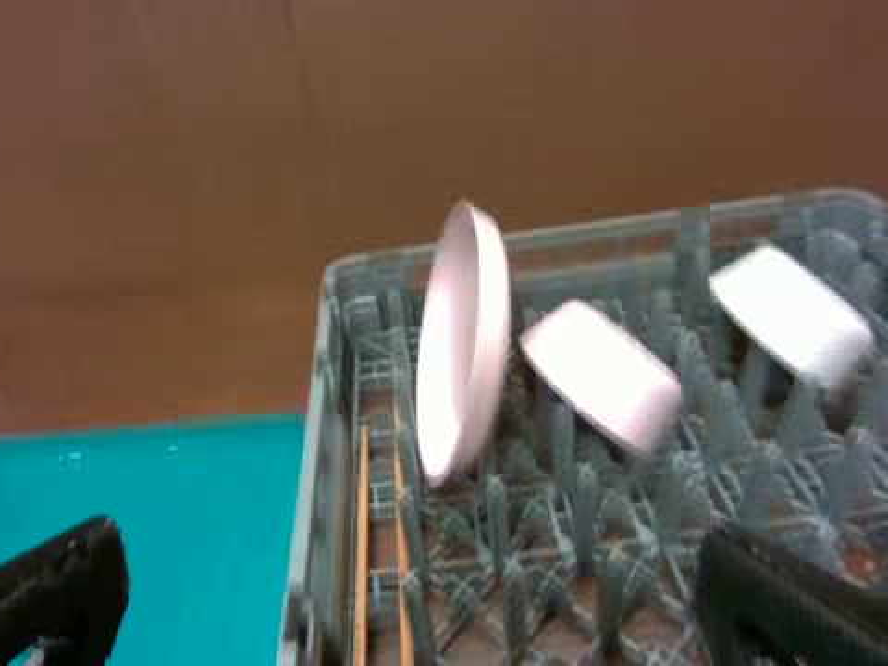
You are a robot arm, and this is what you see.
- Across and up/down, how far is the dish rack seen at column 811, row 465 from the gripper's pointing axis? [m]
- Right by 0.277 meters / down by 0.185 meters.
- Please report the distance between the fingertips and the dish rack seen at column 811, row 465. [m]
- 0.428 meters.
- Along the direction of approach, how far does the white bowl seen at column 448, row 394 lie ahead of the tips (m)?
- 0.310 meters.
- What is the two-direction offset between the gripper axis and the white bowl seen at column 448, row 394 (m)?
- Right by 0.027 meters / down by 0.154 meters.
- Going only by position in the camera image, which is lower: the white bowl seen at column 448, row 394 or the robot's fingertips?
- The robot's fingertips.
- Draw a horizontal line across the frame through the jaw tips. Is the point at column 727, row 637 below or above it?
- Below.
